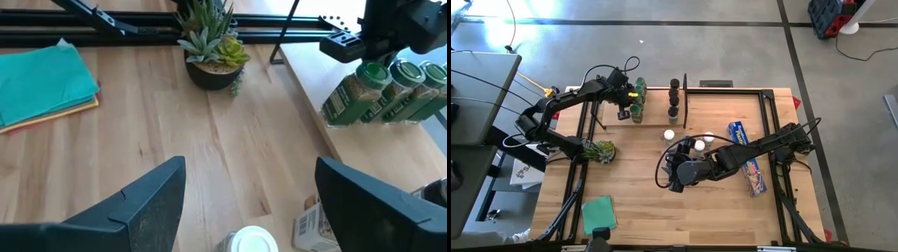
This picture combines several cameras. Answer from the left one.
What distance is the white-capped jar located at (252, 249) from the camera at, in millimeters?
Maybe 244 millimeters.
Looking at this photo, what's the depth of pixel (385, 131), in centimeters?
Roughly 44.3 centimeters.
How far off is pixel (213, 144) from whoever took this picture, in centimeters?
Close to 41.8 centimeters.
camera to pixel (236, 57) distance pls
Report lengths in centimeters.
Pixel (236, 57) sits about 42.1 centimeters away.
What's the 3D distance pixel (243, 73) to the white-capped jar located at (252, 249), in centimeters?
33.6 centimeters or so.
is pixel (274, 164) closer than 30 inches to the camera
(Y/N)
Y
